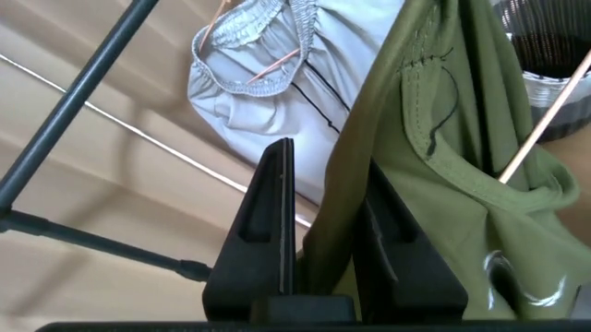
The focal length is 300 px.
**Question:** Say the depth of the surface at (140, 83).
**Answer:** 61.0 centimetres

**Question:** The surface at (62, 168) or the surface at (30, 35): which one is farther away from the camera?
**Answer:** the surface at (62, 168)

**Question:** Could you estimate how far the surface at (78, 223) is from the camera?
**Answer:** 59.9 centimetres

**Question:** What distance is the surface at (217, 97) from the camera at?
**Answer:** 62.0 centimetres

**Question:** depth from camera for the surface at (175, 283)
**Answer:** 81.3 centimetres

